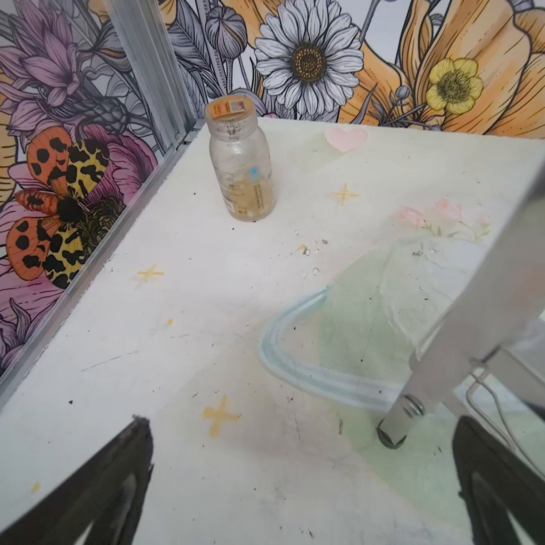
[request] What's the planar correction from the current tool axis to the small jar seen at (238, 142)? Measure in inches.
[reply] 1.9 in left, 2.4 in up
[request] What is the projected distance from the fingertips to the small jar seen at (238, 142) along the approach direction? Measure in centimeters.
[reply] 17.5 cm
